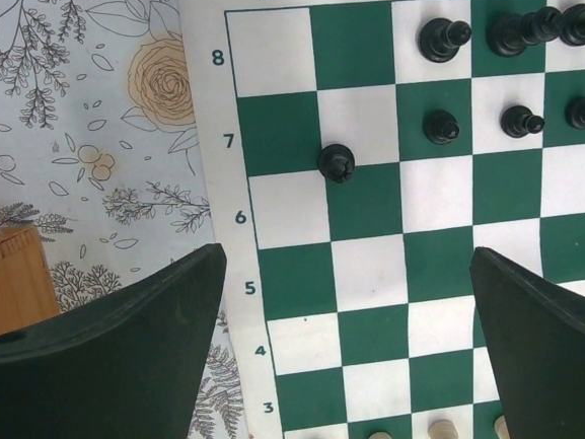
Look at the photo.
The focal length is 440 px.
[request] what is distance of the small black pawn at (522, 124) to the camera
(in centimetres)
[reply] around 20.2 centimetres
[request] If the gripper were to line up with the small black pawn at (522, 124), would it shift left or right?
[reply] right
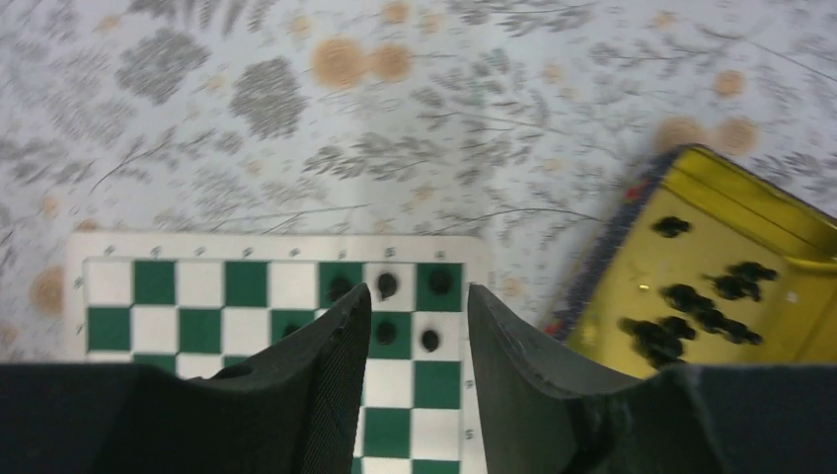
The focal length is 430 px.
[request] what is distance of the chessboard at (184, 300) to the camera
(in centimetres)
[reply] around 33.0 centimetres
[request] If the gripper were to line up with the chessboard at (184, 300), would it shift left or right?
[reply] left
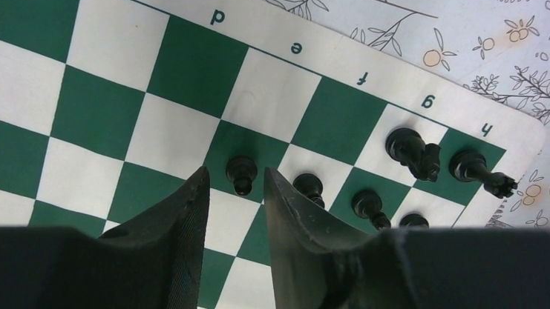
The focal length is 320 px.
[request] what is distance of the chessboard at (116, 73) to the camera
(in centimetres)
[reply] around 14.6 centimetres
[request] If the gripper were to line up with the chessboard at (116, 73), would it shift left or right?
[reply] left
